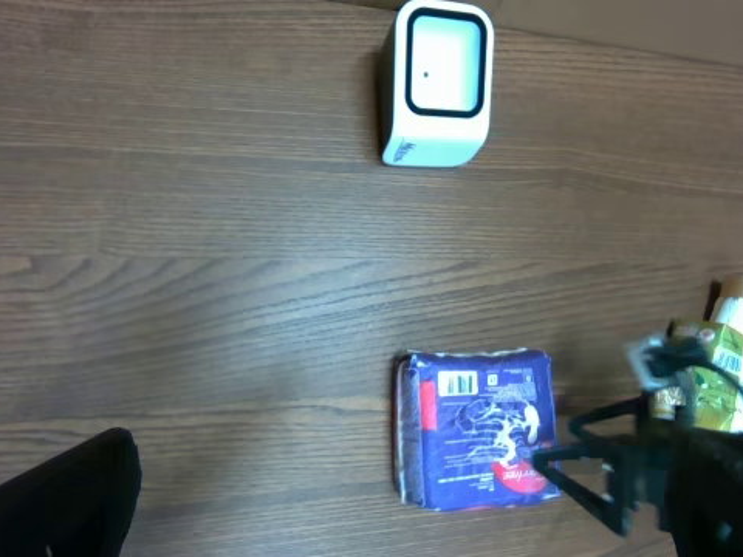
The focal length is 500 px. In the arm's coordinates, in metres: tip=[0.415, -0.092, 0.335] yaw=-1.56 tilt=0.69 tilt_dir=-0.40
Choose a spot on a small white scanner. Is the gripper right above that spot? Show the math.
Small white scanner: pixel (434, 84)
Where the gripper would land: (264, 384)
Error right in the image ≈ 0.121 m
Error up in the image ≈ 0.250 m
Image right, in the arm's axes = (cos(yaw), sin(yaw)) = (cos(-1.56), sin(-1.56)) = (0.011, -1.000)
Image up, in the arm's axes = (-sin(yaw), cos(yaw)) = (1.000, 0.011)
Move = error right × image right + error up × image up = 0.121 × (0.011, -1.000) + 0.250 × (1.000, 0.011) = (0.251, -0.118) m
New position = tip + move = (0.415, -0.092) + (0.251, -0.118) = (0.666, -0.210) m
Distance to move = √(0.251² + (-0.118)²) = 0.277 m
Lined up (within 0.02 m)? 0.277 ≥ 0.02, so no
